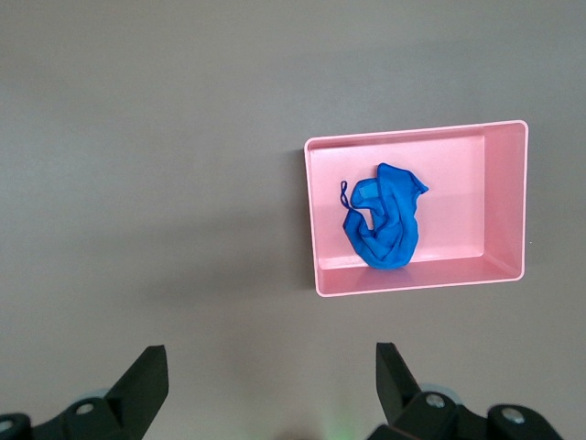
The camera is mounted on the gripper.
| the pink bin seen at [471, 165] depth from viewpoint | 61 centimetres. |
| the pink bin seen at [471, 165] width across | 33 centimetres. |
